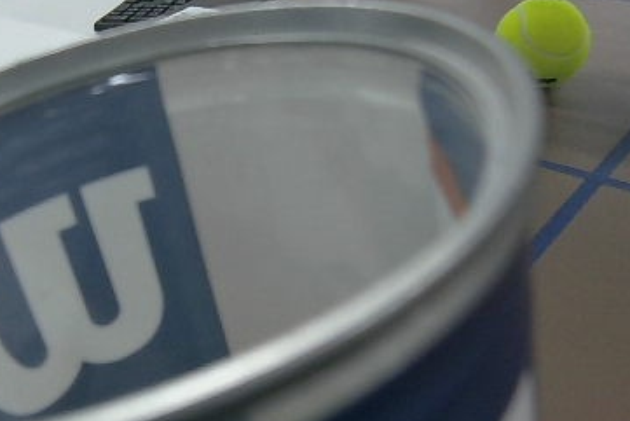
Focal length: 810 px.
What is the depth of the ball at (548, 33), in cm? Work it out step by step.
True size ≈ 6.6 cm
Opposite edges: (520, 2), (580, 68)
Size in pixels = sqrt((580 - 520)^2 + (68 - 2)^2) = 89 px
Depth = focal length * true size / size in pixels = 810 * 6.6 / 89 = 60.1 cm
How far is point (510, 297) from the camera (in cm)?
10.4
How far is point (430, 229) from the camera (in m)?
0.136
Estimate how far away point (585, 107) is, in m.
0.597
